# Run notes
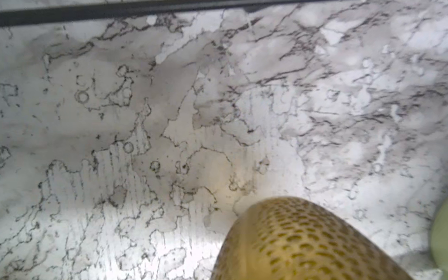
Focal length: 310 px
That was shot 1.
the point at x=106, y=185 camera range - 15.0cm
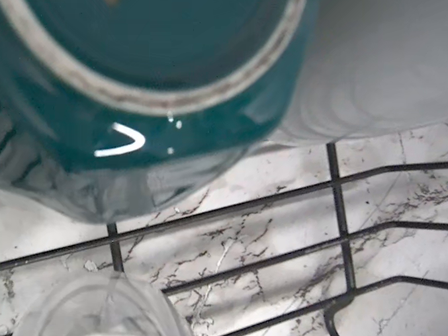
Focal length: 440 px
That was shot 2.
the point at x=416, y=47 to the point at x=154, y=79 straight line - 9.3cm
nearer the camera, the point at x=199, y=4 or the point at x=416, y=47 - The point at x=199, y=4
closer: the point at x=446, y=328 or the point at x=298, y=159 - The point at x=298, y=159
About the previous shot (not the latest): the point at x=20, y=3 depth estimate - 13.5cm
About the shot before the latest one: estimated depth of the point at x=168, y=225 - 16.0cm
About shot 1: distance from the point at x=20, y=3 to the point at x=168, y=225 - 12.0cm
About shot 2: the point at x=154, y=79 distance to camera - 5.8cm
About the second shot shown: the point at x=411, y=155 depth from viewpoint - 27.7cm
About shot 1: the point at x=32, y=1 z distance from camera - 13.6cm
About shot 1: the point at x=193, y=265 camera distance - 16.5cm
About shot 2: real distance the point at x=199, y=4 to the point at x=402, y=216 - 23.7cm
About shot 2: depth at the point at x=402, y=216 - 27.4cm
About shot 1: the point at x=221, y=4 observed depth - 15.8cm
